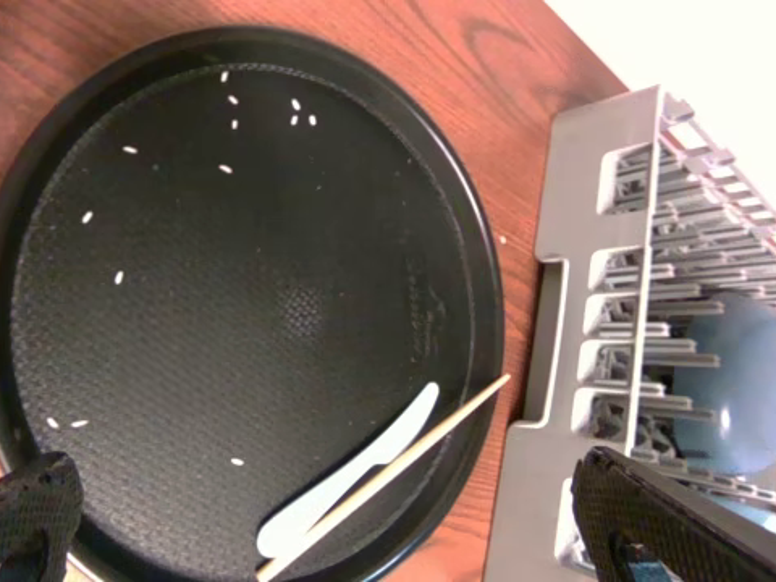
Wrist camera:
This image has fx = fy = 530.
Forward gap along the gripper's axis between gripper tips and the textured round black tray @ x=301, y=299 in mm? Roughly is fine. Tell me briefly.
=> I'd say 236 millimeters.
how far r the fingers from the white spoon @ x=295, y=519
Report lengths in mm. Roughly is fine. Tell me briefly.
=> The gap is 254 millimeters.
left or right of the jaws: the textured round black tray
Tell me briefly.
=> Hmm, left.
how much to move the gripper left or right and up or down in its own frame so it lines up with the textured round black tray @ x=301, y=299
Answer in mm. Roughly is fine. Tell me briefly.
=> The gripper should go 18 millimeters left and 83 millimeters down.
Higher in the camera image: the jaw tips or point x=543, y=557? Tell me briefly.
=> The jaw tips are higher in the camera image.
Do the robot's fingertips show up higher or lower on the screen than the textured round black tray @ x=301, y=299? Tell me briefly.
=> The robot's fingertips are lower in the image.
